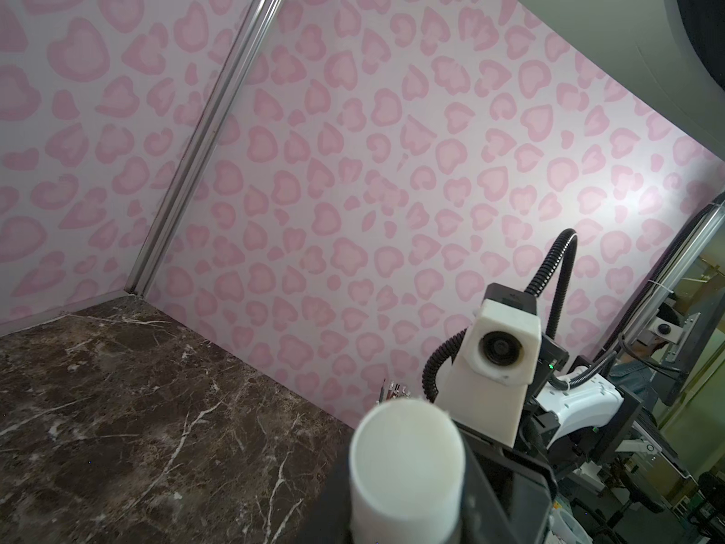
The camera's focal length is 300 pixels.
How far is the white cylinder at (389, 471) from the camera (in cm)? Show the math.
Real span ~ 2.3 cm
Edges: (350, 471), (464, 471)
Span in pixels = 464 - 350 = 114 px
Distance from the camera = focal length * real span / span in pixels = 300 * 2.3 / 114 = 6.1 cm
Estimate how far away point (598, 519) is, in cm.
230.5
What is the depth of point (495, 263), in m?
0.727
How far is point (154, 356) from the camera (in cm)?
56.9
